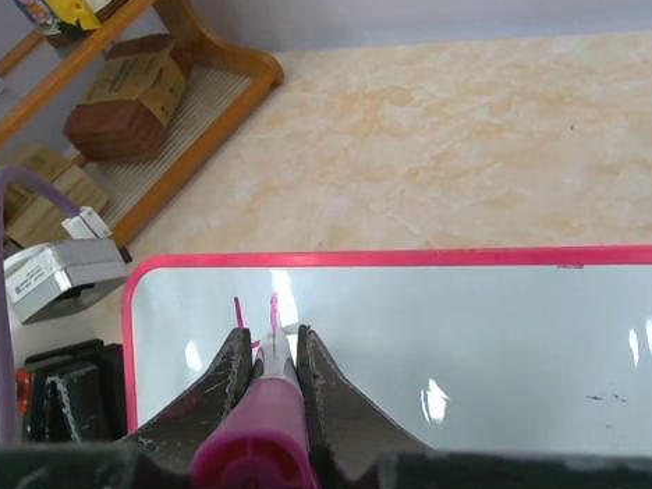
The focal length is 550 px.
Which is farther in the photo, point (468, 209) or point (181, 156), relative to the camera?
point (181, 156)

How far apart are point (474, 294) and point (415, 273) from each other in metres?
0.020

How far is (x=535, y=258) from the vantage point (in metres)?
0.167

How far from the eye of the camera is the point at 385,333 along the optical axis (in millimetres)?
188

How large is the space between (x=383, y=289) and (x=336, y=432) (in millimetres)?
113

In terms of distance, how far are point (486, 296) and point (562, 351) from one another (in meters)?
0.027

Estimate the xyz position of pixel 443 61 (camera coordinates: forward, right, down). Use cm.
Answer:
(55.4, 11.6, -18.0)

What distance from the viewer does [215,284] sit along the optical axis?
0.219 meters

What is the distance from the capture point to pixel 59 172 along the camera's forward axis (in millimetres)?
566

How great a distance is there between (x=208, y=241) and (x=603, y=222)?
336mm

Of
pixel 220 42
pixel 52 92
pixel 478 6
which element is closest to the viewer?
pixel 52 92

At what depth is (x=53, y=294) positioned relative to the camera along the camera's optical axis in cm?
23.4

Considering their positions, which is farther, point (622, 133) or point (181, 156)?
point (181, 156)

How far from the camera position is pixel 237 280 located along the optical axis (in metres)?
0.212

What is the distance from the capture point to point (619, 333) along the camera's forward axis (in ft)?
0.519

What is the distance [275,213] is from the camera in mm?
514

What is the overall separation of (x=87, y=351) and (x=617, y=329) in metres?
0.238

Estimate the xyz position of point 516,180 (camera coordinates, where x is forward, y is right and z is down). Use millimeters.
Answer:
(438, 148, -50)

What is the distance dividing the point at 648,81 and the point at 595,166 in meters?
0.094

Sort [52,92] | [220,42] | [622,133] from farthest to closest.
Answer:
1. [220,42]
2. [52,92]
3. [622,133]

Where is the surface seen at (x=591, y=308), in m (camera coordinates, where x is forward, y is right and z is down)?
(0.161, 0.077, 0.019)

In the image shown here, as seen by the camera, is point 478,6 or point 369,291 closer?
point 369,291

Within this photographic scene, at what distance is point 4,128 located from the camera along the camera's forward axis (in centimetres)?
46.9
